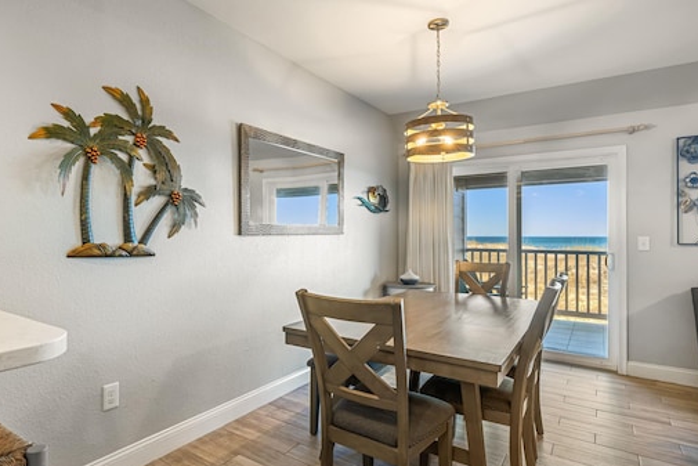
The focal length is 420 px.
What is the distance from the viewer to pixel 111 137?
1881mm

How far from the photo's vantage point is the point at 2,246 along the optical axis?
1.54m

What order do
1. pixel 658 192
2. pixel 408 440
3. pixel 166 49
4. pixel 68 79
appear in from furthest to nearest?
pixel 658 192
pixel 166 49
pixel 68 79
pixel 408 440

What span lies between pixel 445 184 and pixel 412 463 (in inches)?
111

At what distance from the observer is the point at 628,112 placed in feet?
11.9

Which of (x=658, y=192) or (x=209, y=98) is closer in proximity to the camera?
(x=209, y=98)

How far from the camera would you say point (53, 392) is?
5.47 ft

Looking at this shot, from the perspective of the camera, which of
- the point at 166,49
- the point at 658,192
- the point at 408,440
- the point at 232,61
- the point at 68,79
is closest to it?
the point at 408,440

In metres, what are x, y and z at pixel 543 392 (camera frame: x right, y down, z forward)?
(1.42, 1.17, 3.18)

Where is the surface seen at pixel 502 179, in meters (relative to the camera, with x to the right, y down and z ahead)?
(1.45, -0.51, 4.21)

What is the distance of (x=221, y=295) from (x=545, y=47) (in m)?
2.74

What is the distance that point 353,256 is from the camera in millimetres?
3842

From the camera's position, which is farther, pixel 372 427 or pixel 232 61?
pixel 232 61

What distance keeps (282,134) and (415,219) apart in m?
1.94

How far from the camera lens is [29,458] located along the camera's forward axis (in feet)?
2.37

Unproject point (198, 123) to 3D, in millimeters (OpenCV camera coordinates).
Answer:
(-859, -617, 2360)

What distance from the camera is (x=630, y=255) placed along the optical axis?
362 centimetres

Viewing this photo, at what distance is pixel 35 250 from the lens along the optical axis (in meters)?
1.64

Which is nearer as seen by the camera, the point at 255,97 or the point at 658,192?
the point at 255,97

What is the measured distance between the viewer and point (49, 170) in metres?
1.69

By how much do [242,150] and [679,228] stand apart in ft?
10.9

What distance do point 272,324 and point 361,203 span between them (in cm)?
153

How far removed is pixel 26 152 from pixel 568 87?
3955 mm
